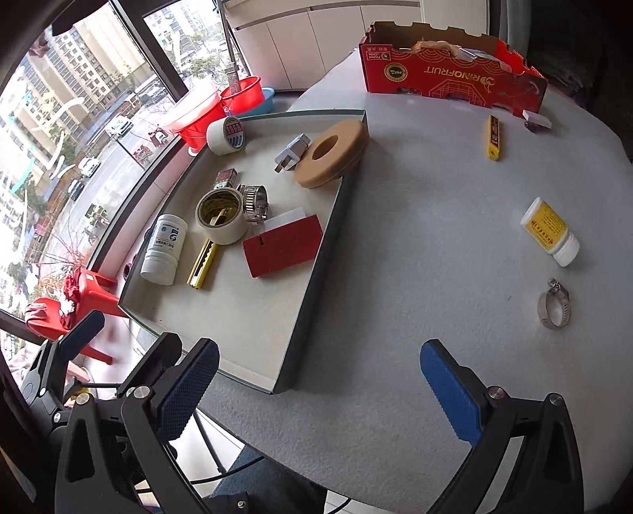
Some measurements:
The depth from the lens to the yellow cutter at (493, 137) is 21 cm.
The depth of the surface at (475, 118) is 24 cm.
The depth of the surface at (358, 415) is 15 cm.
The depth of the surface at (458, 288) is 17 cm.
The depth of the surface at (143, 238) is 115 cm.
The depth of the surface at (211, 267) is 22 cm.
